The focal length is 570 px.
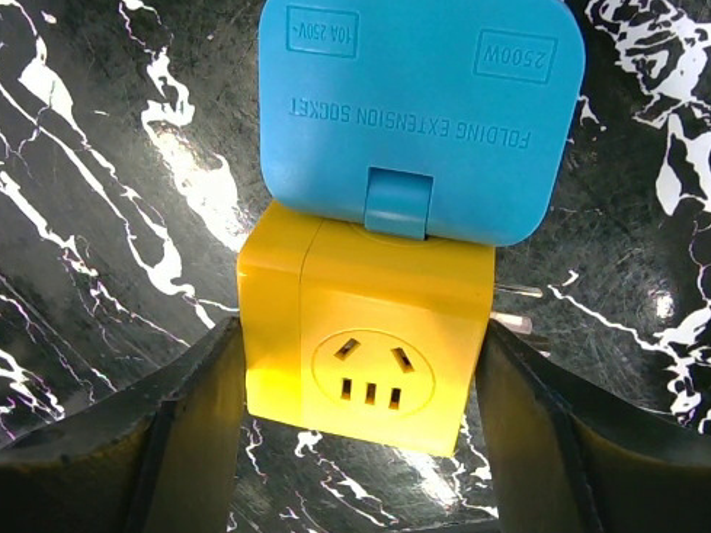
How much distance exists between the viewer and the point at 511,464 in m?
0.12

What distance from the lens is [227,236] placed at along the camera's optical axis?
0.20 metres

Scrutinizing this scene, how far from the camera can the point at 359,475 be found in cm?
27.1

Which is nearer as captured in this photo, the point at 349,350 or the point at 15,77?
the point at 349,350

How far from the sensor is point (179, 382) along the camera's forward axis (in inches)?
3.97

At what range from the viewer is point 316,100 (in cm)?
11.8

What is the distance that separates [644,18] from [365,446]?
19.8 centimetres

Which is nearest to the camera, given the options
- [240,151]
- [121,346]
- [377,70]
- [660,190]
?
[377,70]

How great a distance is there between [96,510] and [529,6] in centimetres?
10.3

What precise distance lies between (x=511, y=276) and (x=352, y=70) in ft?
0.33

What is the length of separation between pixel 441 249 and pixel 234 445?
0.214ft

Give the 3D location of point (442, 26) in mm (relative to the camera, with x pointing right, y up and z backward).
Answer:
(16, 45, -105)

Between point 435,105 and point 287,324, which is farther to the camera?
point 287,324

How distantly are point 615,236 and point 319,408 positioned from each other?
0.10 meters

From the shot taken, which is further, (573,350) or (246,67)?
(573,350)

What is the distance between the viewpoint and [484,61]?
0.349 ft

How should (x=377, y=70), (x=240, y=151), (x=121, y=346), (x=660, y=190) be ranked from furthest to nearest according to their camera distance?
1. (x=121, y=346)
2. (x=240, y=151)
3. (x=660, y=190)
4. (x=377, y=70)

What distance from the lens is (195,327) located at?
0.23 m

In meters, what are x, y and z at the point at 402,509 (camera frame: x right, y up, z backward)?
(0.023, -0.119, -0.280)

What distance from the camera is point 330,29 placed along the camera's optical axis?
110 mm

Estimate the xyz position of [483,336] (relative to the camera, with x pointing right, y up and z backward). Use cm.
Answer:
(2.9, -1.6, -12.7)

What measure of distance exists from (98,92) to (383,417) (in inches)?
5.23

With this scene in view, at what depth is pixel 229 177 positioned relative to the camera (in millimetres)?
188
